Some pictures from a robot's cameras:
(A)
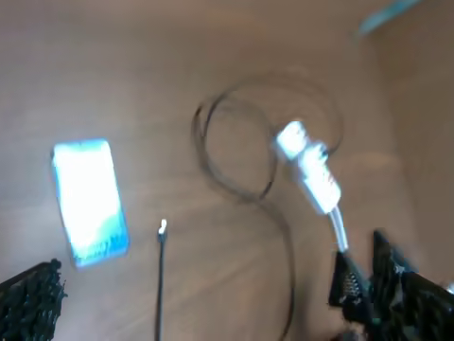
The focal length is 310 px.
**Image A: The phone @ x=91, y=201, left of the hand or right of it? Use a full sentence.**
Aligning the TCP with the phone @ x=91, y=201 requires a shift to the left.

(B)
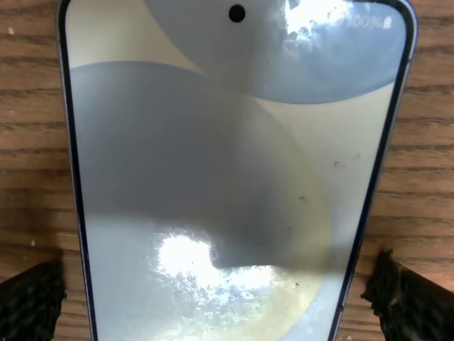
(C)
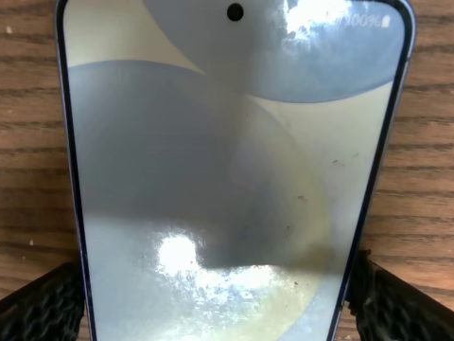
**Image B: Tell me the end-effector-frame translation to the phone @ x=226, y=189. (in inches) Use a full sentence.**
To land the fingertips on the phone @ x=226, y=189, translate the gripper 0.2 inches right, 1.2 inches up and 0.0 inches forward.

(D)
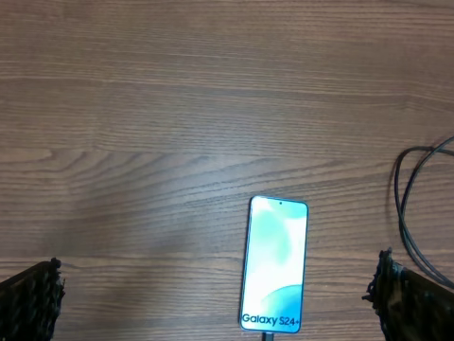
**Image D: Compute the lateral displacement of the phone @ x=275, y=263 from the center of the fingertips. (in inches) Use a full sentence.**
I need to move sideways to line up with the phone @ x=275, y=263, and the move is 3.3 inches right.

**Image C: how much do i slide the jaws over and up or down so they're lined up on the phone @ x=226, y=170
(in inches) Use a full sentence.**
To line the gripper up with the phone @ x=226, y=170, it should move 0.2 inches right and 1.5 inches up.

